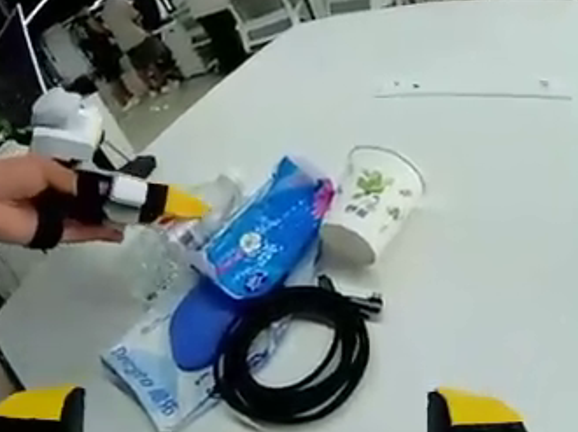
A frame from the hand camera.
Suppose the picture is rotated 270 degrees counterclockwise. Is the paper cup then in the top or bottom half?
Bottom

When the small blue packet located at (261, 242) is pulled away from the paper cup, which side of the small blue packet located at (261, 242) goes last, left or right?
Right

